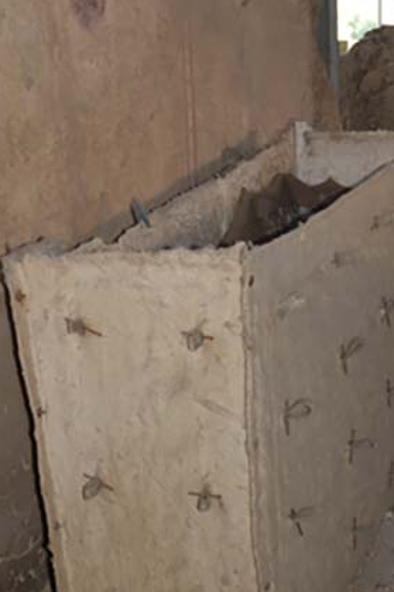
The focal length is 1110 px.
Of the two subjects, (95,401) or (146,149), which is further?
(146,149)

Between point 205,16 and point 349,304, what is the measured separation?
1.80 m

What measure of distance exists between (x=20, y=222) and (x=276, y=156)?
1.40 metres

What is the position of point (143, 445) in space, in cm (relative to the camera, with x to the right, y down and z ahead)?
(-16, 46, 345)

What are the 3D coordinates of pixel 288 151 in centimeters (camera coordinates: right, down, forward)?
(42, -65, 502)

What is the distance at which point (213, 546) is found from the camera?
343cm

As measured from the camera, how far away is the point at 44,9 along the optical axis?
392 cm

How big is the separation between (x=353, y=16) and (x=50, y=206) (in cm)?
3054

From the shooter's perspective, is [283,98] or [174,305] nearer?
[174,305]

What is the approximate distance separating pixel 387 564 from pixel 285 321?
4.31ft

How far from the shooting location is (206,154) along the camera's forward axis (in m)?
5.15

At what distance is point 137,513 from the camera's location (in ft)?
11.6

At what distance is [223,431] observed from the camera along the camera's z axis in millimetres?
3307

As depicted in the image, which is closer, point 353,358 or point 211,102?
point 353,358

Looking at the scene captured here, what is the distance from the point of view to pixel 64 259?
132 inches

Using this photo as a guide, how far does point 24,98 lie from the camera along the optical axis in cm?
386

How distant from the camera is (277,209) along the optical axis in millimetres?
4580

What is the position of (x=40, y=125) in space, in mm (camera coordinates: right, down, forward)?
(-549, -603, 3952)

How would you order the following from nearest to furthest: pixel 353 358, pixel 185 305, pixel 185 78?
pixel 185 305 → pixel 353 358 → pixel 185 78

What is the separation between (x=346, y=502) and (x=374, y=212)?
1.08 metres

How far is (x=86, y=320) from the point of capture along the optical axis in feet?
11.1

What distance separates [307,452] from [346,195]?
3.01 ft

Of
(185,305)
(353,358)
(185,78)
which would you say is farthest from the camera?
(185,78)
